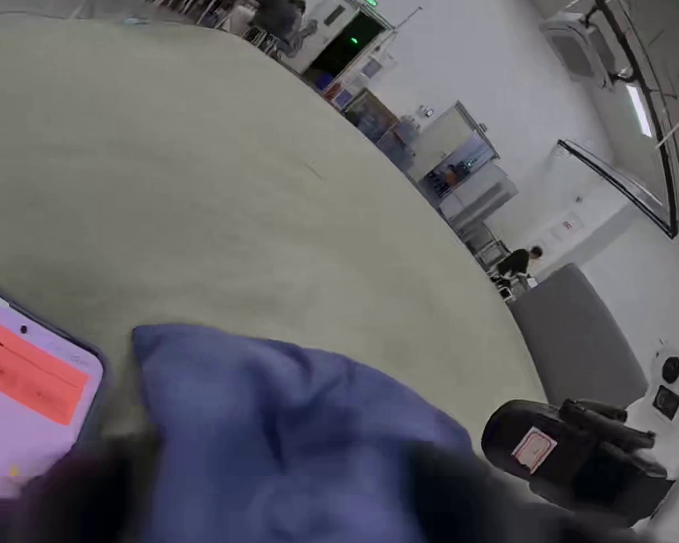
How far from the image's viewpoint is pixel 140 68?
29.2 centimetres

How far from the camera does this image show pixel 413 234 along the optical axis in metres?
0.69

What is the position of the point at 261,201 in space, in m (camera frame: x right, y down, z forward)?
(-0.071, -0.066, 0.281)

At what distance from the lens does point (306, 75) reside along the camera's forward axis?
6370 mm

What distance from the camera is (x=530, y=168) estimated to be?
7175mm

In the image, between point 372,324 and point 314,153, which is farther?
point 314,153

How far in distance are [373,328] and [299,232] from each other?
115 millimetres

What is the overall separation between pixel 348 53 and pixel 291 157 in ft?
24.05

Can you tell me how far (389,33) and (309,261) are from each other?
7306 millimetres

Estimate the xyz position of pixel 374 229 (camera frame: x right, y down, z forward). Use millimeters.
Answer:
(55, -64, 483)

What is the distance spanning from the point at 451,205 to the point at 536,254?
2706 millimetres

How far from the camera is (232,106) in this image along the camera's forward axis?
1.309 ft

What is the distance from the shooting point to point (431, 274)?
0.60 meters

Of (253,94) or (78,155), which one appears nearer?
(78,155)

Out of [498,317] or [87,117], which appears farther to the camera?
[498,317]

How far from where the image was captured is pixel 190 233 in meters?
0.20

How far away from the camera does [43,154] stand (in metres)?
0.14
